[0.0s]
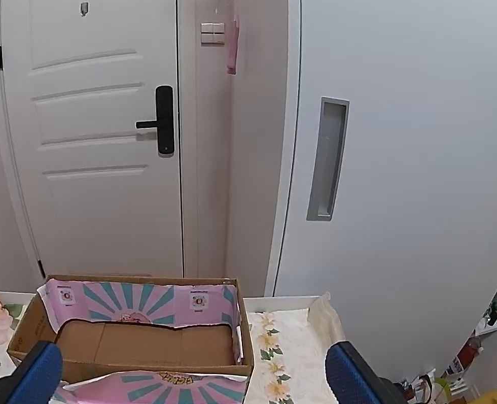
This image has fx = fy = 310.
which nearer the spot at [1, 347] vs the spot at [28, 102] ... the spot at [1, 347]
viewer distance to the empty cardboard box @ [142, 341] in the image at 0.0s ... 439 mm
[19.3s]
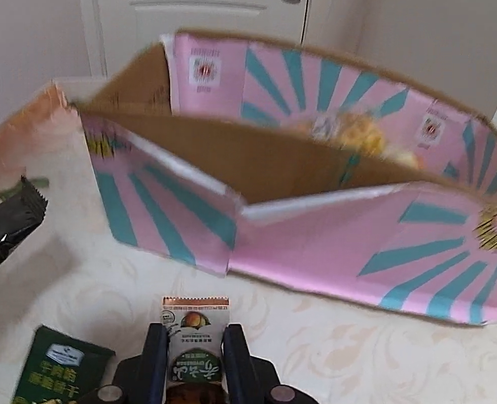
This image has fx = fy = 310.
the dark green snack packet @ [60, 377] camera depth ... 118 mm
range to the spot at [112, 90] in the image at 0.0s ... 1076 mm
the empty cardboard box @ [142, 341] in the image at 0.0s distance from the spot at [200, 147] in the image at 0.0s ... 902 mm
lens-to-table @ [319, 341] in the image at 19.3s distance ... 166 mm
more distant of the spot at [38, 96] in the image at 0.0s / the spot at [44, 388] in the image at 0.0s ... the spot at [38, 96] in the image at 0.0s
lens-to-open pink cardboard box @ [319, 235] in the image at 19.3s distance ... 153 mm
